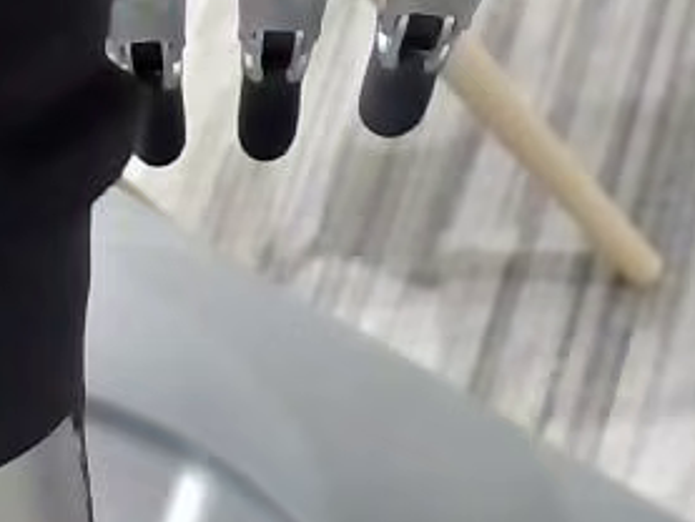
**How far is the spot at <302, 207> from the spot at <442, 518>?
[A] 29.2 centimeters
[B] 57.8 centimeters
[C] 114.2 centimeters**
B

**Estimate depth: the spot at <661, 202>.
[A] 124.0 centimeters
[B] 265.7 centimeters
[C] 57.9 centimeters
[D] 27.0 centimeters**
C

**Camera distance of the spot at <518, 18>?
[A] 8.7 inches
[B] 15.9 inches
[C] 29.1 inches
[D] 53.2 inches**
C

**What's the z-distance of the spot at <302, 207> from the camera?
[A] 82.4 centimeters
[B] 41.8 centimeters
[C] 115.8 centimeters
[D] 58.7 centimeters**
A

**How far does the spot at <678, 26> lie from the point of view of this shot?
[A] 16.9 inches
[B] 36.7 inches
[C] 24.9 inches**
C

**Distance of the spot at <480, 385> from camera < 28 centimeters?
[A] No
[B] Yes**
A

